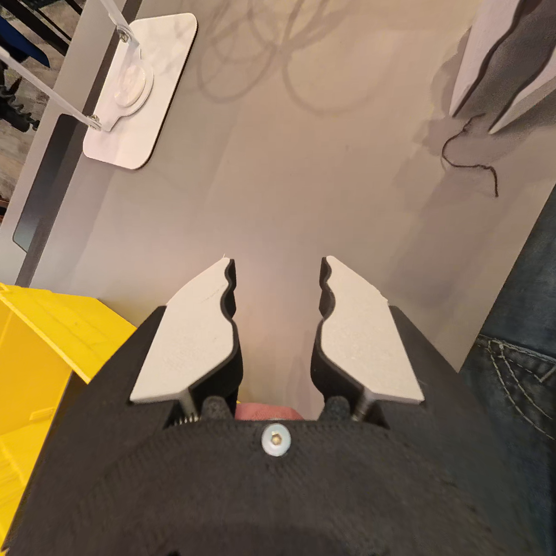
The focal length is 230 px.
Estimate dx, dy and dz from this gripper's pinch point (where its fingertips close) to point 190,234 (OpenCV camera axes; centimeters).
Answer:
(-10.4, -4.1, 13.4)

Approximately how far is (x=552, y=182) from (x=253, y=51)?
0.32m

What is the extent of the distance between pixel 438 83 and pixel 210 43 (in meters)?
0.28

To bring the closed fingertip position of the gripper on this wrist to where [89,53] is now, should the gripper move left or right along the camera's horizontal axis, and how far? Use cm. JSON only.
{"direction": "left", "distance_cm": 33.7}

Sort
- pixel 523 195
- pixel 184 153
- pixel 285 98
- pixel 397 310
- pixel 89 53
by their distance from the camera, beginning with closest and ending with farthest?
pixel 397 310, pixel 523 195, pixel 285 98, pixel 184 153, pixel 89 53

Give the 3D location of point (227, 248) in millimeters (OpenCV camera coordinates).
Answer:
(-55, -32, 254)

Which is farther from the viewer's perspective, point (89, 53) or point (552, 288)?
point (89, 53)

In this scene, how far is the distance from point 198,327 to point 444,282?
0.18 m

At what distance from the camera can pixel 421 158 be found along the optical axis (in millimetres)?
192

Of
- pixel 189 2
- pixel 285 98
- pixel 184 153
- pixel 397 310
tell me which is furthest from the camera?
pixel 189 2

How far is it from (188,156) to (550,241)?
36.5 cm

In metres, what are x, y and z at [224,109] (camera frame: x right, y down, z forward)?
(-0.064, -0.202, 0.280)

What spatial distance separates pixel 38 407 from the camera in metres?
0.31

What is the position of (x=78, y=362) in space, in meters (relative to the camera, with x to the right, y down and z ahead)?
(-0.148, 0.063, 0.173)

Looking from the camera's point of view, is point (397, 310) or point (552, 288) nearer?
point (397, 310)

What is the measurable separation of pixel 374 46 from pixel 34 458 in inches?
22.81

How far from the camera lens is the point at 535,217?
0.524 ft

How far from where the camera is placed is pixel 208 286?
0.10 m

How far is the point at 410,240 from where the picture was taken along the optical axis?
0.616 ft

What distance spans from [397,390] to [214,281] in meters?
0.08

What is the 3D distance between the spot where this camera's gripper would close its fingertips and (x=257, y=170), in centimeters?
15.3

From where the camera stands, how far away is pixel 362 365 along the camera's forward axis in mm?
68

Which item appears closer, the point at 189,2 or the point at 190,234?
the point at 190,234

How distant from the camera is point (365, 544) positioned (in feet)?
0.12

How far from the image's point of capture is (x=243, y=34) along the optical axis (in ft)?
0.93

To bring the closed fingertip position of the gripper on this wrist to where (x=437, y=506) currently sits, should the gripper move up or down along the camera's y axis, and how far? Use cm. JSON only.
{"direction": "down", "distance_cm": 5.0}

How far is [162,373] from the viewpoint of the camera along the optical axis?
0.07 m
